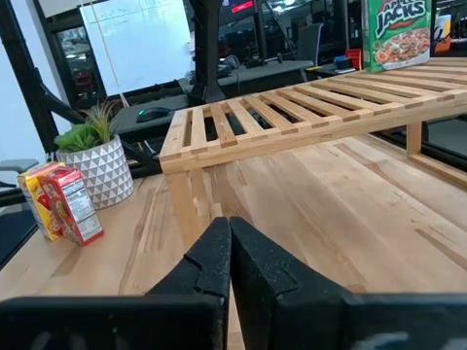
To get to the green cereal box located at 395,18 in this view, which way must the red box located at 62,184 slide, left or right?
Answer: right
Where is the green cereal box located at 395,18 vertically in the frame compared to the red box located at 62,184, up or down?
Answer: up
